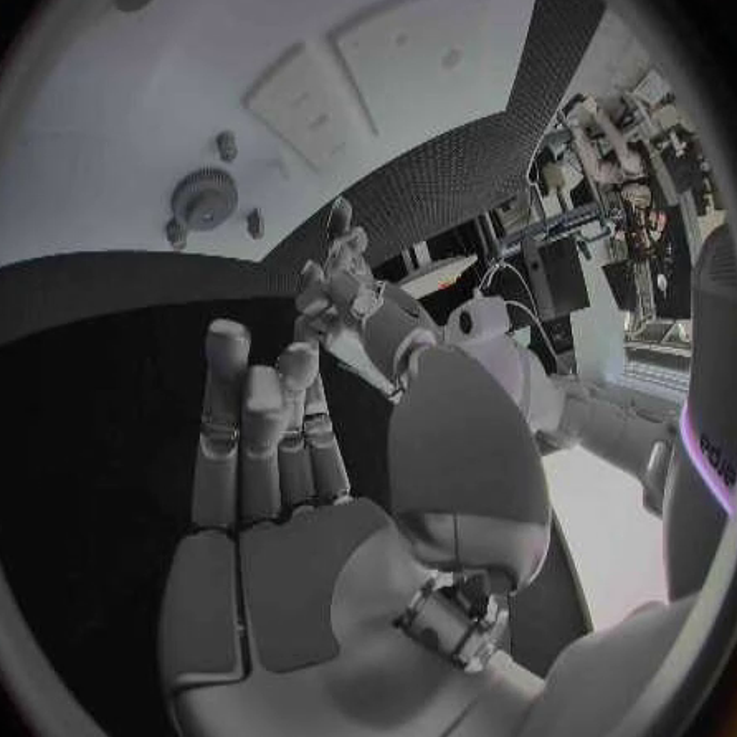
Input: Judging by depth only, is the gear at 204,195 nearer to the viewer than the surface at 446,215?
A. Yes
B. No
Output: A
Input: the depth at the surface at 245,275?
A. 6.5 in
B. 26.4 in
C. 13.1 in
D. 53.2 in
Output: C
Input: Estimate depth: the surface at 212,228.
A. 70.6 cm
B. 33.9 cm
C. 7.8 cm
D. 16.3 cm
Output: D
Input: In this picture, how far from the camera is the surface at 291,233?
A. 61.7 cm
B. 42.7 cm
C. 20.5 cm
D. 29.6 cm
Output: D
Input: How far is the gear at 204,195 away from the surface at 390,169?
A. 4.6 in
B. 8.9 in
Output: B
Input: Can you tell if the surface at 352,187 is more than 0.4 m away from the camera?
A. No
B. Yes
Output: A
